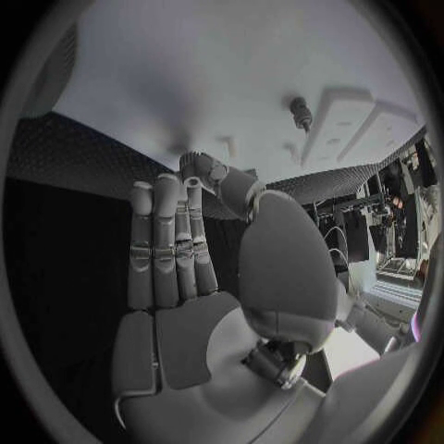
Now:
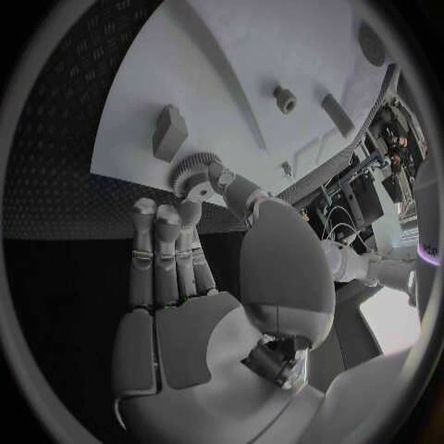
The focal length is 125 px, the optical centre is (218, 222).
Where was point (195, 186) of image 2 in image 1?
moved
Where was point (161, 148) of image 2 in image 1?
moved
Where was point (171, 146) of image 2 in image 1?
moved
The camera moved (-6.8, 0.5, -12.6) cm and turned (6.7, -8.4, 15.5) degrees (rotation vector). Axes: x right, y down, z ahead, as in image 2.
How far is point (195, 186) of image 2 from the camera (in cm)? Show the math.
In image 1: it moved, so can't triangulate
Depth by eye ≈ 11.6 cm
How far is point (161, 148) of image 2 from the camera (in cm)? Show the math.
In image 1: it moved, so can't triangulate
Depth by eye ≈ 6.2 cm
